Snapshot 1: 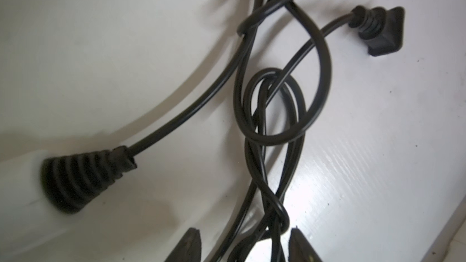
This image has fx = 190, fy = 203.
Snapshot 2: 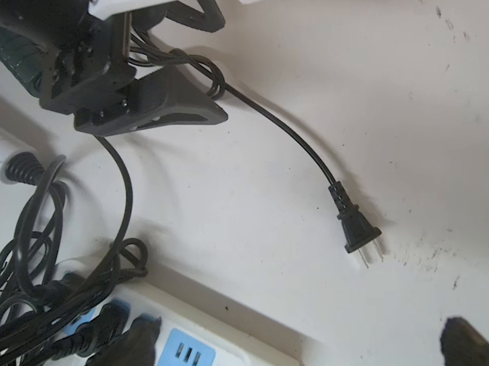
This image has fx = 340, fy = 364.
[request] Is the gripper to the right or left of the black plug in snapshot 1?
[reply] left
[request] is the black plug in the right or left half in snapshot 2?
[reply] right
